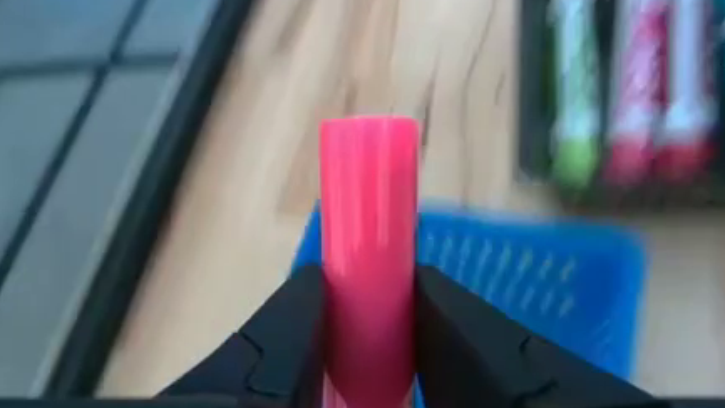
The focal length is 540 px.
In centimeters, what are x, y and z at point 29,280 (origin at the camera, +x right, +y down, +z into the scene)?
(-93.0, 21.3, 144.1)

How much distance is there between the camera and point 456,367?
0.257ft

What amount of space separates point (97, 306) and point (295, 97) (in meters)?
0.163

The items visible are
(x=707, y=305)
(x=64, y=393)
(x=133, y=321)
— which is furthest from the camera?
(x=133, y=321)

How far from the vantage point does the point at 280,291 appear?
0.295 feet

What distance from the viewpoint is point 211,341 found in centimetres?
26.4

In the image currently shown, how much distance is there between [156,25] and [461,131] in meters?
1.881

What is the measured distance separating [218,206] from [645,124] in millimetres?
214

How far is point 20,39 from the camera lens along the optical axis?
85.33 inches

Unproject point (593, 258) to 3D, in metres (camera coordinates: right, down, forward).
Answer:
(0.071, 0.017, 0.173)

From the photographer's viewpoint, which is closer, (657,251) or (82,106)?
(657,251)

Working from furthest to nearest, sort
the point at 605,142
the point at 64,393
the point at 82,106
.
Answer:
1. the point at 82,106
2. the point at 64,393
3. the point at 605,142

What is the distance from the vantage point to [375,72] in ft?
1.029

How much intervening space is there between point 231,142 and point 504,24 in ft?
0.558

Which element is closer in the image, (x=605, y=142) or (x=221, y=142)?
(x=605, y=142)

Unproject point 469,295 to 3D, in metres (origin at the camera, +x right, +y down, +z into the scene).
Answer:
(0.017, 0.015, 0.092)

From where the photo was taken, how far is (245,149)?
0.320 metres

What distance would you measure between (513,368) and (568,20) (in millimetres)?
233

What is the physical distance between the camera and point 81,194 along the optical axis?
154.4 cm

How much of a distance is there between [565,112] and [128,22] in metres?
2.063

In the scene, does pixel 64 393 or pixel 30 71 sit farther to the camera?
pixel 30 71

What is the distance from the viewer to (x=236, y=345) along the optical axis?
2.79 inches

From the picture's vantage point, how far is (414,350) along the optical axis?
9.7cm
